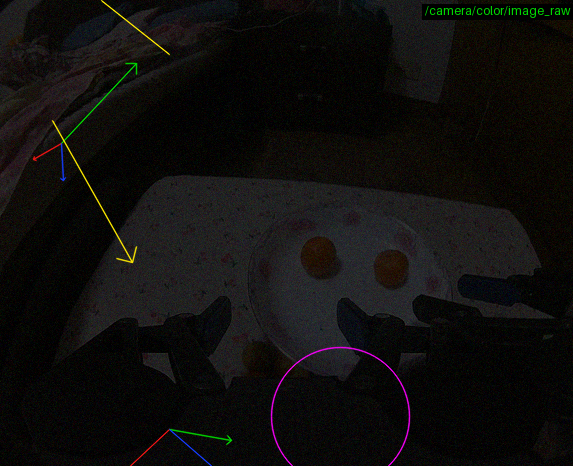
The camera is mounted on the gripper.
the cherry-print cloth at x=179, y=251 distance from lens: 27.2 cm.
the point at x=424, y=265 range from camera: 24.1 cm.
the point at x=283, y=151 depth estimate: 44.0 cm.
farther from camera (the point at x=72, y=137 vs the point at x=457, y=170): The point at x=457, y=170.
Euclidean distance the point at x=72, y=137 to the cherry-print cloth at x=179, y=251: 18.8 cm.
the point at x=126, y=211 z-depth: 32.9 cm.
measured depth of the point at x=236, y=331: 21.7 cm.
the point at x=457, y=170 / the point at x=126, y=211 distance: 112.7 cm.
